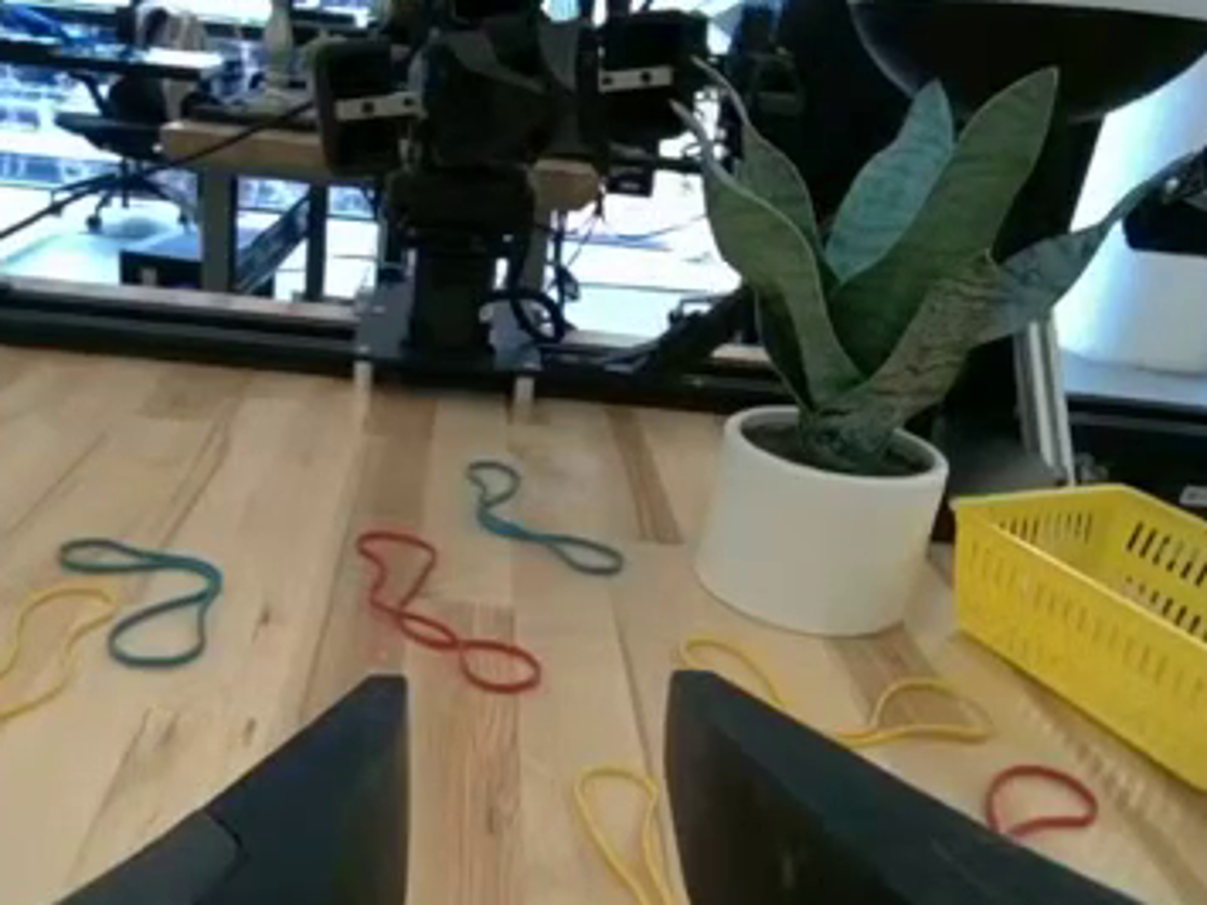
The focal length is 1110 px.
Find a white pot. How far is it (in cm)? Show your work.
Pixel: (817, 535)
Opposite edges: (712, 500), (924, 549)
Apparent size = sqrt((924 - 712)**2 + (549 - 500)**2) = 218 px
True size ~ 9.2 cm
Distance = focal length * true size / apparent size = 1110 * 9.2 / 218 = 46.8 cm
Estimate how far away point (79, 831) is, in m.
0.330
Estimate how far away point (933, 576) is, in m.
0.543
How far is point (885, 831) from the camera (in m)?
0.072
